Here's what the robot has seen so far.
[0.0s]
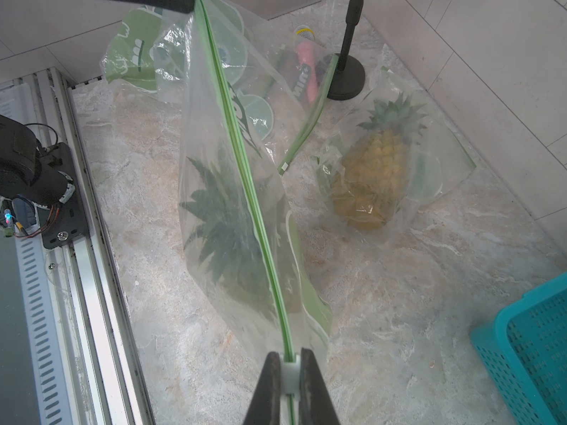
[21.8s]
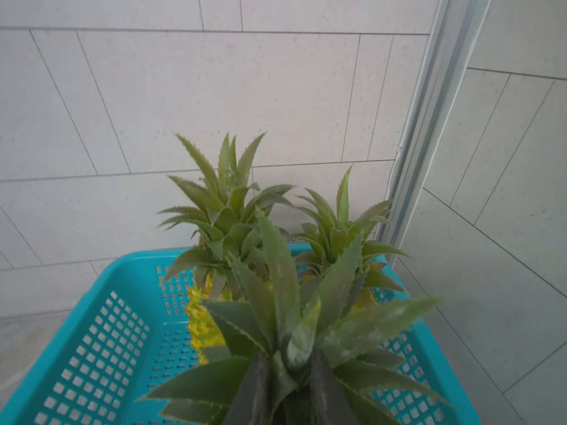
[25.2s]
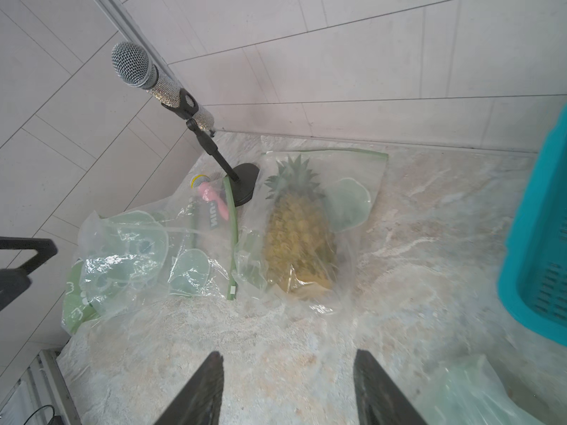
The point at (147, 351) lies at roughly 471 millimetres from the camera.
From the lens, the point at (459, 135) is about 393 millimetres away.
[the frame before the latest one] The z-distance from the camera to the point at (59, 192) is 292 millimetres.
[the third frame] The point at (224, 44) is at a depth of 510 millimetres.
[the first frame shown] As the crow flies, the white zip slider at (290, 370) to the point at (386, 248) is 385 millimetres.
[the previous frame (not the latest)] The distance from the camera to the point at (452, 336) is 296 millimetres.
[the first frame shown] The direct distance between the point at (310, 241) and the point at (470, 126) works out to 394 millimetres.
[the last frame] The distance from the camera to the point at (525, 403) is 230 millimetres.
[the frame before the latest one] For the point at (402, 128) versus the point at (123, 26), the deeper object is the point at (402, 128).
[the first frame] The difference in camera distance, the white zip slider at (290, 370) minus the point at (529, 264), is -323 millimetres.
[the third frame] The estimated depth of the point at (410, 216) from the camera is 381 millimetres.
